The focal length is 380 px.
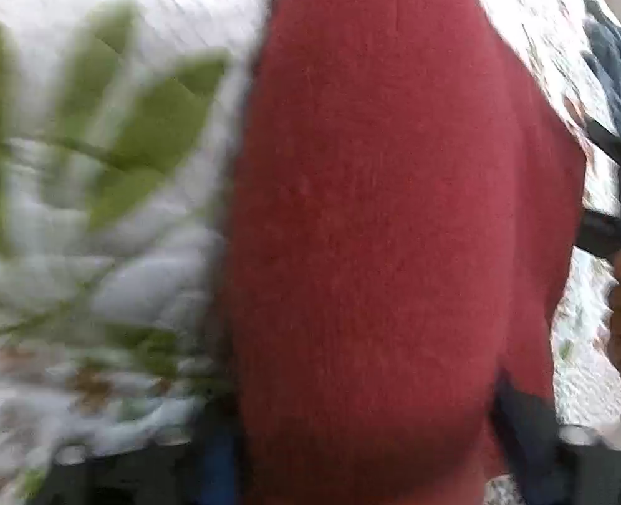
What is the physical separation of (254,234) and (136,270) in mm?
32

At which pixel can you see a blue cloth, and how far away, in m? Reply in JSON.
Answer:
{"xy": [620, 69], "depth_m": 0.746}

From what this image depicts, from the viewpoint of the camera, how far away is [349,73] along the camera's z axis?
3.57 inches

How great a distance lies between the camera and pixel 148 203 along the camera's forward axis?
0.092 m

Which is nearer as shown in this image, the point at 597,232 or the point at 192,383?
the point at 192,383

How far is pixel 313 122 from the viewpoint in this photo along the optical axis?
0.092 m

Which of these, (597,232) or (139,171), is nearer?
(139,171)

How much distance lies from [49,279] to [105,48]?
0.198ft

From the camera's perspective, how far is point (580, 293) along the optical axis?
46.0cm

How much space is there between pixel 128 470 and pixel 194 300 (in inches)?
1.83

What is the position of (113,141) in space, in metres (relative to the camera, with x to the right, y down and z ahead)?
(-0.051, -0.028, 0.086)

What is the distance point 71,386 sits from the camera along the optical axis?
7.5cm

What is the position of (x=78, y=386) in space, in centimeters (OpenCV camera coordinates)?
(-5.7, 3.0, 7.6)

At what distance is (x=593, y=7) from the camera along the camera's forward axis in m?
0.782

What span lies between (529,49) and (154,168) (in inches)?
18.99

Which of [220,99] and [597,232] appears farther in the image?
[597,232]

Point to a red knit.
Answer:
(392, 245)

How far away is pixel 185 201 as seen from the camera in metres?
0.097

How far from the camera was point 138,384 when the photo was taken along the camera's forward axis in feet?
0.281
